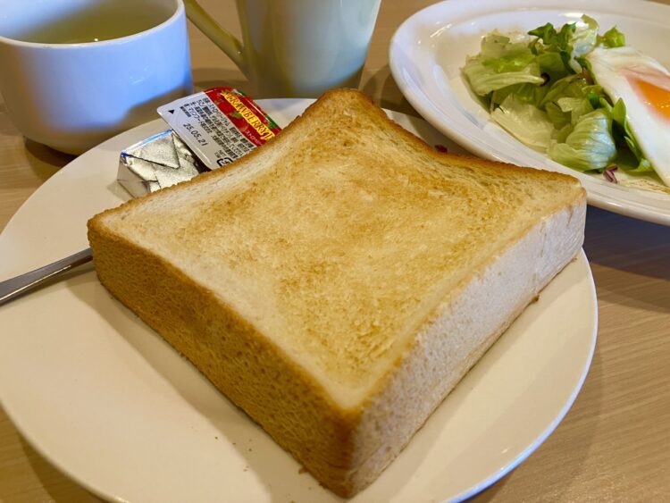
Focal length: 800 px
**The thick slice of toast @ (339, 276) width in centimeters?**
12.5 centimeters

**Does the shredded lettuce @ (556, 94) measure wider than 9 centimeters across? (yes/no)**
no

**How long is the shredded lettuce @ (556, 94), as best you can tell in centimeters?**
9.7 centimeters

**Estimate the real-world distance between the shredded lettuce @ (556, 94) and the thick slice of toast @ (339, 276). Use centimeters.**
17.3 centimeters

